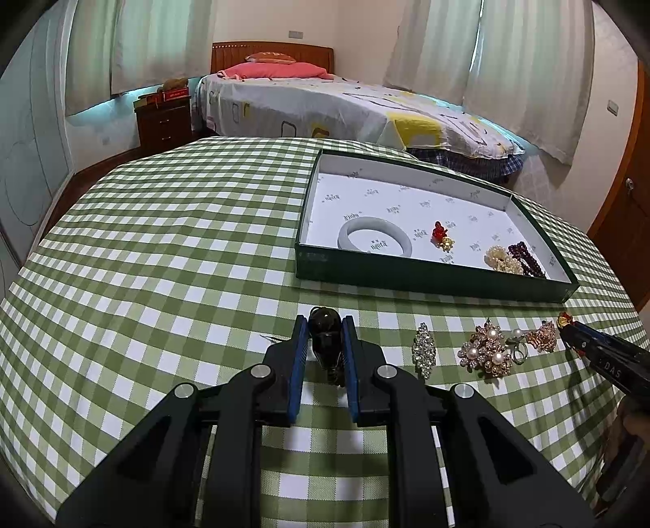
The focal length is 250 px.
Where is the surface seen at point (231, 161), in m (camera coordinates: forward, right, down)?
(0.351, -0.146, -0.159)

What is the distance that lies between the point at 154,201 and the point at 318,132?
1.778 feet

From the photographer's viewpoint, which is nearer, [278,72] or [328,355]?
[328,355]

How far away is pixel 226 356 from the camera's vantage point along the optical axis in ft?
0.46

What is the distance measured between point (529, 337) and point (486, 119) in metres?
1.78

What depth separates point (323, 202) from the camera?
0.901ft

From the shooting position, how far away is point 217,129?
4.544 ft

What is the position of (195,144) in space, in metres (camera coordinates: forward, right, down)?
(0.468, -0.294, -0.268)

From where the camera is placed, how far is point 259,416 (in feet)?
0.20

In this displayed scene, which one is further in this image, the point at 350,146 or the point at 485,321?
the point at 350,146

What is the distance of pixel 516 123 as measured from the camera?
3.497ft

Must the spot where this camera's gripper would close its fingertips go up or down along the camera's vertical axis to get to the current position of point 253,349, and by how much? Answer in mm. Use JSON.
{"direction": "down", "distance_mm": 20}

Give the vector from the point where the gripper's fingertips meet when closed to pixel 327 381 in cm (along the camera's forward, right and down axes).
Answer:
(0.5, 0.1, 3.5)

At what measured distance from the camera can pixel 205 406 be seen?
0.06 metres

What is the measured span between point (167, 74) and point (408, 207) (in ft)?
7.49

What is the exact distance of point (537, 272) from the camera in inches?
8.81

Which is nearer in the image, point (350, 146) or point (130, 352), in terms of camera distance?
point (130, 352)

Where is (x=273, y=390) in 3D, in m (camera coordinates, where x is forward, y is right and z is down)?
(0.069, -0.016, 0.039)

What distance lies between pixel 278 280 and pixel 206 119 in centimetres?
190.9

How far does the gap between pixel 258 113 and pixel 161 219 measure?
88.7 cm

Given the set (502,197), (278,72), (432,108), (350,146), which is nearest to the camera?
(502,197)

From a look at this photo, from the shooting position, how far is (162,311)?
0.499 feet

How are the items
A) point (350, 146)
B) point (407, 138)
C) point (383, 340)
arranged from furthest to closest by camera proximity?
point (407, 138) → point (350, 146) → point (383, 340)

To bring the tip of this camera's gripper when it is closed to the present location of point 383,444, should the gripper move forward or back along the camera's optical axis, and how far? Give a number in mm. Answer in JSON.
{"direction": "back", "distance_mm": 22}

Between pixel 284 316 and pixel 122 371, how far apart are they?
12.4 centimetres

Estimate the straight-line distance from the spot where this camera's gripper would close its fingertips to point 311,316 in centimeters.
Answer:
1.2

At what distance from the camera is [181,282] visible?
0.570 feet
